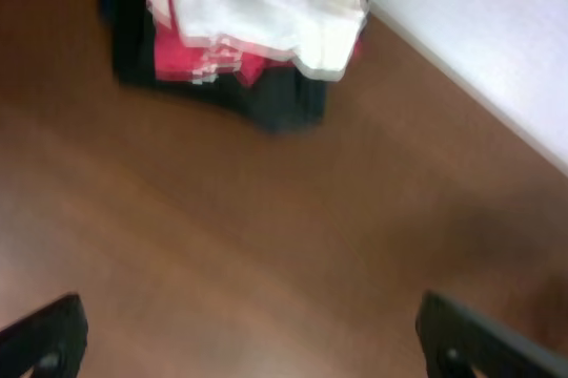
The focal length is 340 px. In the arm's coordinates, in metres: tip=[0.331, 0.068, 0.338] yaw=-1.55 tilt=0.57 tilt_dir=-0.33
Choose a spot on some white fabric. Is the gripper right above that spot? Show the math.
White fabric: at (306, 30)
Going straight down, the gripper lands at: (193, 237)
Offset right in the picture ≈ 0.100 m
Offset up in the picture ≈ 0.213 m
Picture right, in the arm's axes = (cos(yaw), sin(yaw)) = (cos(-1.55), sin(-1.55)) = (0.021, -1.000)
Picture up, in the arm's axes = (-sin(yaw), cos(yaw)) = (1.000, 0.021)
Move = offset right · picture right + offset up · picture up = 0.100 · (0.021, -1.000) + 0.213 · (1.000, 0.021) = (0.215, -0.096) m
Target = tip + move = (0.331, 0.068) + (0.215, -0.096) = (0.546, -0.028) m
Distance to move = √(0.215² + (-0.096)²) = 0.235 m
Lined up (within 0.02 m)? 0.235 ≥ 0.02, so no
